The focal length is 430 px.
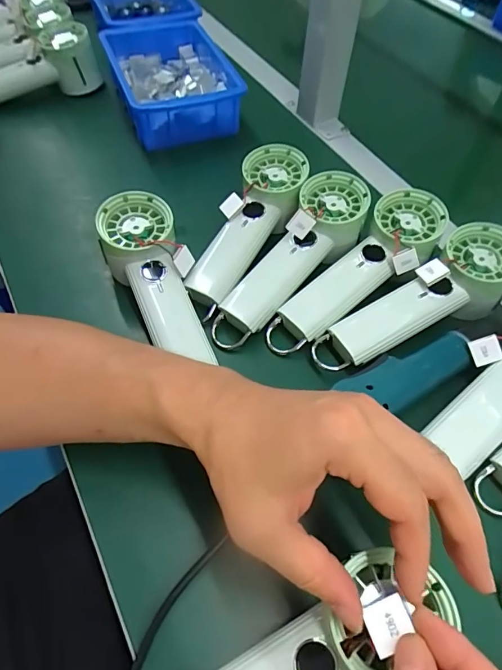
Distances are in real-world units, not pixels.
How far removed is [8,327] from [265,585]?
0.24 m

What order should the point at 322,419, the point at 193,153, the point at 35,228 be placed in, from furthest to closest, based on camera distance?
1. the point at 35,228
2. the point at 193,153
3. the point at 322,419

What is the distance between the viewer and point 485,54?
1.07m

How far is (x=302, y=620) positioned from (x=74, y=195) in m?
0.56

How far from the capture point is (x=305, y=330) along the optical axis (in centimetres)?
35.4

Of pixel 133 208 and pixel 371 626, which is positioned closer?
pixel 371 626

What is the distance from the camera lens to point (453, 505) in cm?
20.7

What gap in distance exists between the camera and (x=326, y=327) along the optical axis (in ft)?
1.19

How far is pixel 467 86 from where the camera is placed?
1.16 m

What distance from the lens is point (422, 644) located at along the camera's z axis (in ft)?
0.60

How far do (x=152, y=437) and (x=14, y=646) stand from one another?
10.36 inches

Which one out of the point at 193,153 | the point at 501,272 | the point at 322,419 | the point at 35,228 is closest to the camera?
the point at 322,419

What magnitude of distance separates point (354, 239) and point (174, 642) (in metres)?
0.34

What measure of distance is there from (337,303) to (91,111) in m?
0.45

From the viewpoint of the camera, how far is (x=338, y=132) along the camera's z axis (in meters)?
0.55

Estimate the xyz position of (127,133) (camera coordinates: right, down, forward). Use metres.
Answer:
(-0.160, -0.261, 0.562)

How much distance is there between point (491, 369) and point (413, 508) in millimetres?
191

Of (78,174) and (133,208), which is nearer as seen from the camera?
(133,208)

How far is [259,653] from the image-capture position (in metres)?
0.23

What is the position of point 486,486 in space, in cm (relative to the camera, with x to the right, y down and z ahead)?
(16.8, 10.8, 30.9)

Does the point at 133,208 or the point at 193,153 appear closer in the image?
the point at 133,208

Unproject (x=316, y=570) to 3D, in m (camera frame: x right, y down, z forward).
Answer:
(0.030, 0.107, 0.198)

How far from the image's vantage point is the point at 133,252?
356 mm
